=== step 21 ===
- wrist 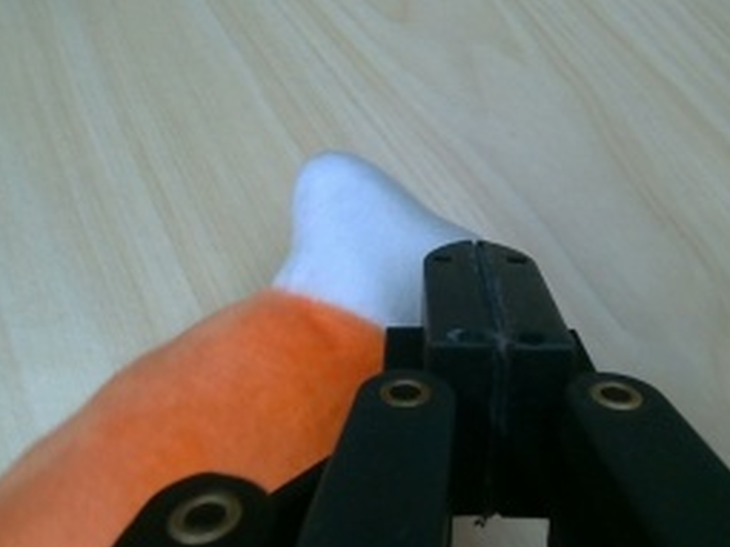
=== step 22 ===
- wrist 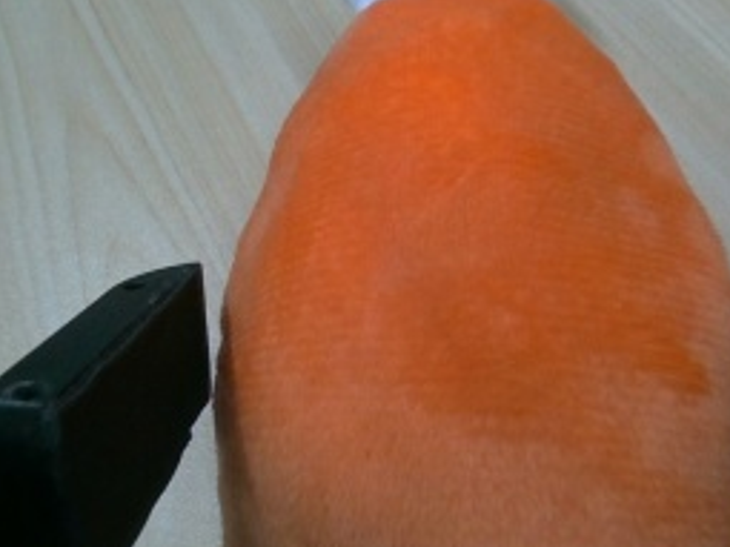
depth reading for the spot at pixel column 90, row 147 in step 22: 6.1 in
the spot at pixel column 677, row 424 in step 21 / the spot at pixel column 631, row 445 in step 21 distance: 0.3 in
